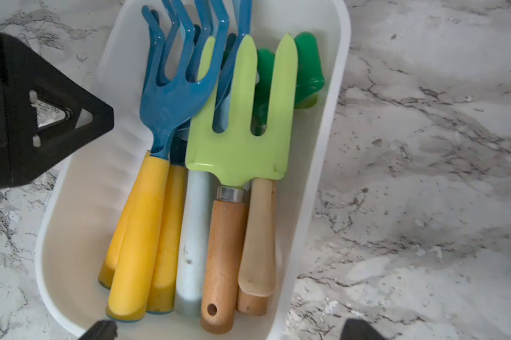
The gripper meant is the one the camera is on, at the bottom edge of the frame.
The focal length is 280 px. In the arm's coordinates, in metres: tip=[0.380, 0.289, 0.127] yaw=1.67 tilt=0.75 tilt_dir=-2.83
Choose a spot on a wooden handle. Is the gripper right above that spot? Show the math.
Wooden handle: pixel (229, 213)
Spot straight below the gripper: (247, 306)
Error right in the image ~ -0.010 m
Error up in the image ~ 0.051 m
Image right, in the arm's axes = (cos(yaw), sin(yaw)) = (cos(1.67), sin(1.67)) = (-0.099, 0.995)
Image up, in the arm's axes = (-sin(yaw), cos(yaw)) = (-0.995, -0.099)
Move = error right * image right + error up * image up = -0.010 * (-0.099, 0.995) + 0.051 * (-0.995, -0.099) = (-0.050, -0.015) m
Goal = tip + move = (0.380, 0.289) + (-0.050, -0.015) = (0.330, 0.274) m
Length of the move = sqrt((-0.050)**2 + (-0.015)**2) = 0.052 m
Lined up (within 0.02 m)? 0.052 >= 0.02, so no
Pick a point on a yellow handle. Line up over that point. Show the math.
Yellow handle: pixel (141, 239)
Spot straight below the gripper: (247, 306)
Error right in the image ~ -0.070 m
Error up in the image ~ 0.037 m
Image right, in the arm's axes = (cos(yaw), sin(yaw)) = (cos(1.67), sin(1.67)) = (-0.099, 0.995)
Image up, in the arm's axes = (-sin(yaw), cos(yaw)) = (-0.995, -0.099)
Move = error right * image right + error up * image up = -0.070 * (-0.099, 0.995) + 0.037 * (-0.995, -0.099) = (-0.030, -0.073) m
Goal = tip + move = (0.380, 0.289) + (-0.030, -0.073) = (0.350, 0.216) m
Length of the move = sqrt((-0.030)**2 + (-0.073)**2) = 0.079 m
Lined up before the move (within 0.02 m)? 0.079 >= 0.02, so no
